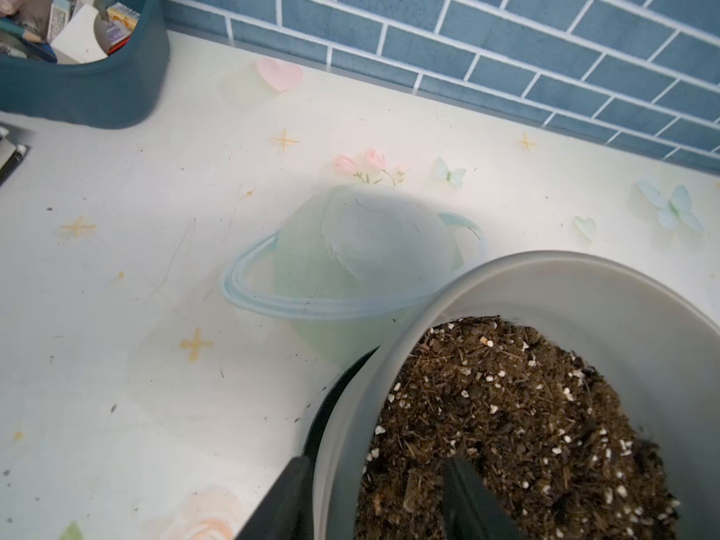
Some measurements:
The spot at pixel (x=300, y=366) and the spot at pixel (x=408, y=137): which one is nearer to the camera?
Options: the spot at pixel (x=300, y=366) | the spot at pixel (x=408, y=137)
the spot at pixel (x=300, y=366)
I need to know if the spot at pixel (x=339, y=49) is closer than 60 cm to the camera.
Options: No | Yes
Yes
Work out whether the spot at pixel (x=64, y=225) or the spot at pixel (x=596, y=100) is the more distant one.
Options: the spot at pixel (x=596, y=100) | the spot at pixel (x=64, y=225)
the spot at pixel (x=596, y=100)
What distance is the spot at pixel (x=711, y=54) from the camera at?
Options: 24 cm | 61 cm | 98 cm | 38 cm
38 cm
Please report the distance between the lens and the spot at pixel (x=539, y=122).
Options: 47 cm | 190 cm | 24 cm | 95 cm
47 cm
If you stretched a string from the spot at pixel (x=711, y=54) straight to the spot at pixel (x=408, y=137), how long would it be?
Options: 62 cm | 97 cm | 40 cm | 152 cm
40 cm
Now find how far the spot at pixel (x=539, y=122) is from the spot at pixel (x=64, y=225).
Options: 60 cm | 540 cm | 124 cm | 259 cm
60 cm
